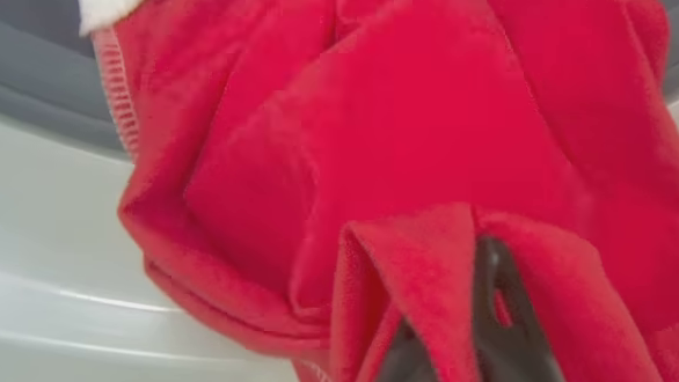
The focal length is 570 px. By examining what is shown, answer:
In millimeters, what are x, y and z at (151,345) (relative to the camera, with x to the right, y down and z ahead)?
(-67, 56, 229)

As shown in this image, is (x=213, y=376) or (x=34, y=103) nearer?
(x=34, y=103)

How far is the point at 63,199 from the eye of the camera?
0.642 feet

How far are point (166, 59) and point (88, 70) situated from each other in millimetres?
36

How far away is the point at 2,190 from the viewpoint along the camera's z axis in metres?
0.193

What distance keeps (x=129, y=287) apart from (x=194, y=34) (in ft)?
0.362

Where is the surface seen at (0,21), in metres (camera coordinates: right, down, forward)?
(-0.090, -0.046, 0.170)

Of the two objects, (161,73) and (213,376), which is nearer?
(161,73)

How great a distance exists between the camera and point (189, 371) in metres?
0.237

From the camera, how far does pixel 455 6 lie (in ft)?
0.414

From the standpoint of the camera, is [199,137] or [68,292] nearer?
[199,137]

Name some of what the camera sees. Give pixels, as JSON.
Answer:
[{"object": "clothes", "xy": [423, 105]}]

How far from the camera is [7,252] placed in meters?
0.212

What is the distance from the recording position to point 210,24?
5.97 inches

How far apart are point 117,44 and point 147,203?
4.4 cm

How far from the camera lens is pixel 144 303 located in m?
0.228

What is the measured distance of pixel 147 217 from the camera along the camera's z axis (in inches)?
5.91

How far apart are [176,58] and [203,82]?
11 mm
